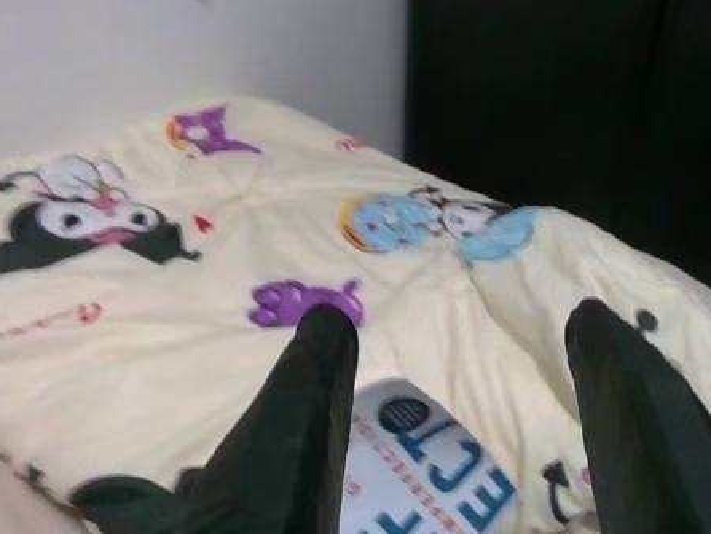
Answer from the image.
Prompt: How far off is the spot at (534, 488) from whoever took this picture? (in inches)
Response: ~17.4in.

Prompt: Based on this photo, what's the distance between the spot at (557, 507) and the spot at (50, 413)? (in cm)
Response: ~37.5cm.

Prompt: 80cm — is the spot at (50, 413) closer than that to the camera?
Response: Yes.

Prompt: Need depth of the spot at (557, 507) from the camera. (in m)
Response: ~0.439m.

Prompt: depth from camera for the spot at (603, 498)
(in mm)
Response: ~85mm.

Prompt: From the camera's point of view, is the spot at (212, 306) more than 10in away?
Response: Yes.

